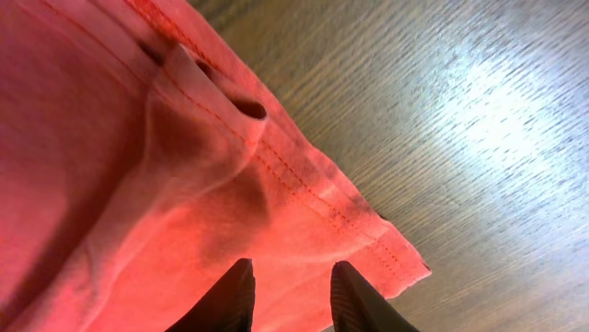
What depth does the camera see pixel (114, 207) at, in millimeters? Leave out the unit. 128
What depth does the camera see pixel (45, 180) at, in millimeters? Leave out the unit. 124
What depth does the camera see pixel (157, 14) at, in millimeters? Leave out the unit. 97
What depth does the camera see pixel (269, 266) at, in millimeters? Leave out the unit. 152
